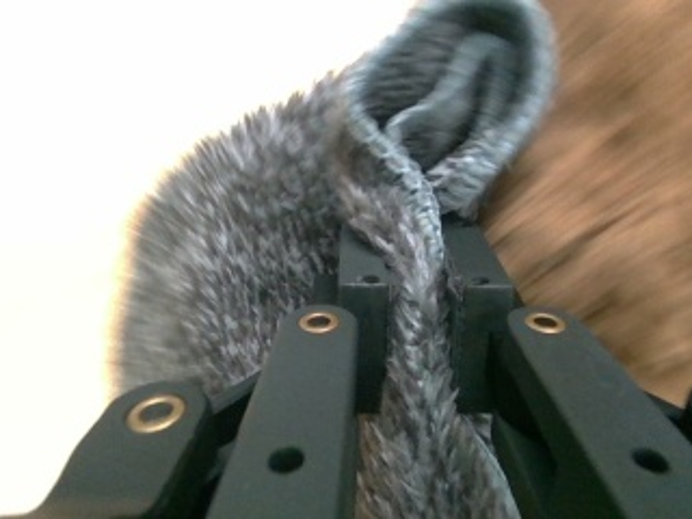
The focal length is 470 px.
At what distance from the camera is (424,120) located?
0.363ft

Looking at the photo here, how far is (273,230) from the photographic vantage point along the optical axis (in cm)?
12.5

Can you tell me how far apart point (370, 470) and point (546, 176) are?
0.083 meters

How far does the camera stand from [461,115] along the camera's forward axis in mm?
117

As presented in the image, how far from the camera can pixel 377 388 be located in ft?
0.287

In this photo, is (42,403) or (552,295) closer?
(552,295)

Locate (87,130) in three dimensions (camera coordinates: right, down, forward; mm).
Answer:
(-134, -67, 252)

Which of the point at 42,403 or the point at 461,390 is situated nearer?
the point at 461,390

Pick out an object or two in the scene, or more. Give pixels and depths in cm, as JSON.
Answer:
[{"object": "plush", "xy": [673, 195], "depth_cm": 10.2}]

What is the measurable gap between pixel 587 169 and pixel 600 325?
3.8 cm

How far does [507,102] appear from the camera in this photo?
4.39 inches

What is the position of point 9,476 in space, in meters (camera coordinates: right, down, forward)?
(-0.114, 0.074, 0.166)

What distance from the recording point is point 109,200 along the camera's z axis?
0.229 m

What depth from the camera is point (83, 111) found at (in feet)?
0.851

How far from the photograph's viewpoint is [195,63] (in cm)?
28.5

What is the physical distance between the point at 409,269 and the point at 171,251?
0.254 feet

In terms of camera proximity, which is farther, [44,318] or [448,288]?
[44,318]
